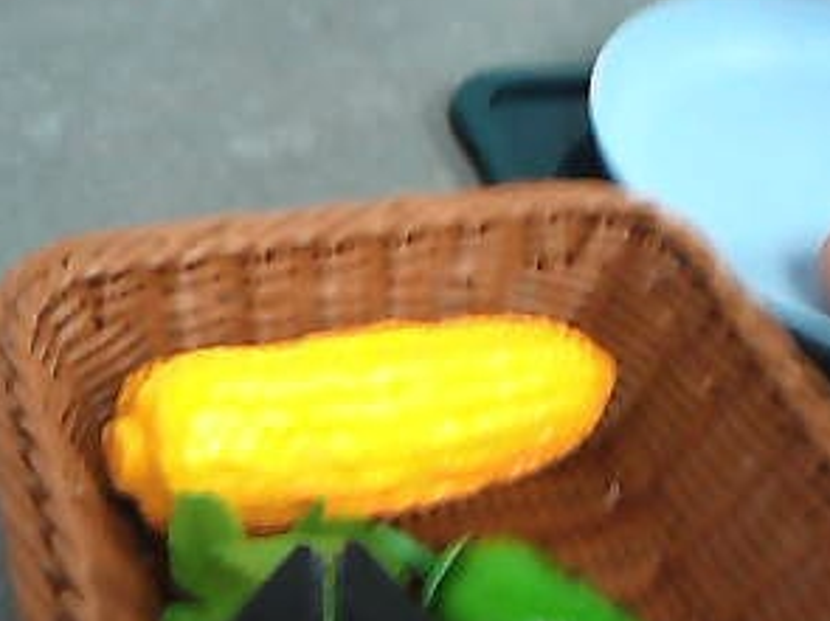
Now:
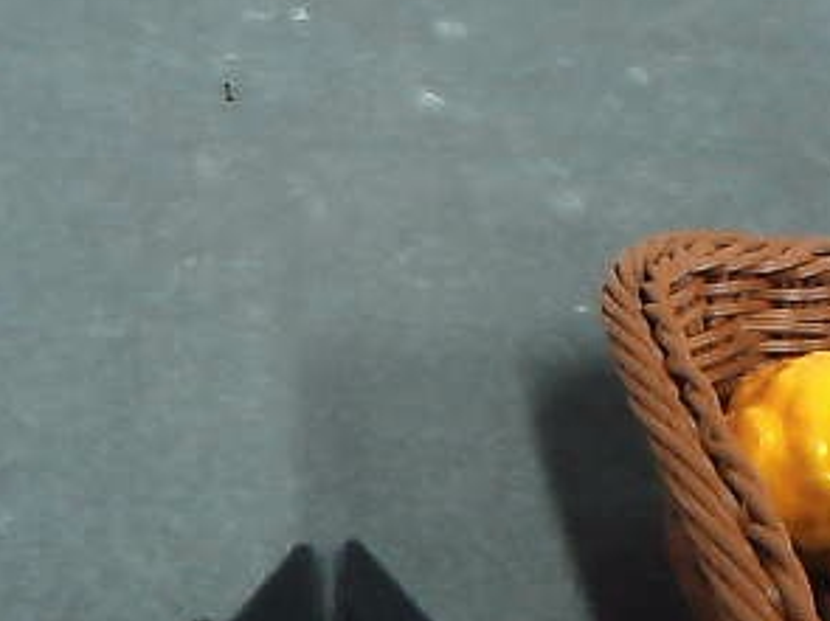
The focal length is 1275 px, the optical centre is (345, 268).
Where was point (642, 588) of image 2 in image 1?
hidden
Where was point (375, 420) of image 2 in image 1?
out of view
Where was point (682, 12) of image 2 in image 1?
out of view
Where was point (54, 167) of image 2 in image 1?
out of view
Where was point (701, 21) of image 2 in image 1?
out of view
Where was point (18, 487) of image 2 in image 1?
out of view
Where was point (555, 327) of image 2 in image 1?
hidden
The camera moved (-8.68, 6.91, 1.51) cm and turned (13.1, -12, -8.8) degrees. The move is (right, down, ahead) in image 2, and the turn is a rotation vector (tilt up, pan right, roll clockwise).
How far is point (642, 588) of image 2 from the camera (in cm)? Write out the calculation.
Match in image 1: hidden, so can't triangulate
Depth by eye ~ 29.4 cm
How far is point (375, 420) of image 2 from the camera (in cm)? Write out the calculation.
Match in image 1: out of view, so can't triangulate
Depth by eye ~ 33.2 cm
